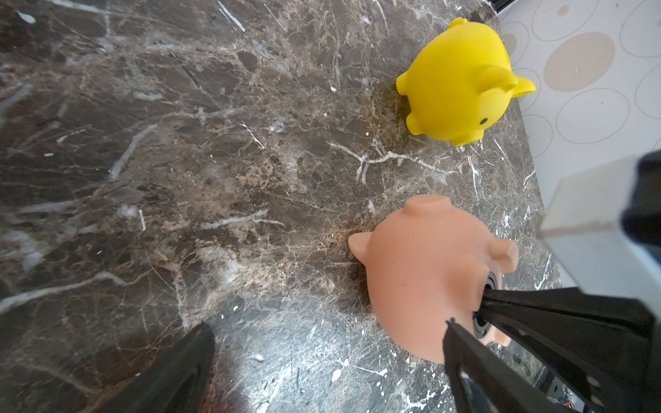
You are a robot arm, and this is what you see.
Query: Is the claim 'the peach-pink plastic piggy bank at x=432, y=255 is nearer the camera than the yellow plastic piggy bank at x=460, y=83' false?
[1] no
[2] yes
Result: 1
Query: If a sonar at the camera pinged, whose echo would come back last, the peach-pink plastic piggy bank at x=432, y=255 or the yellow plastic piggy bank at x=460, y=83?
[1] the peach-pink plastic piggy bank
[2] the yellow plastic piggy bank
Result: 2
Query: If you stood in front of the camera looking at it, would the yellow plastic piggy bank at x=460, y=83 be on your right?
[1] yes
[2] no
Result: 2
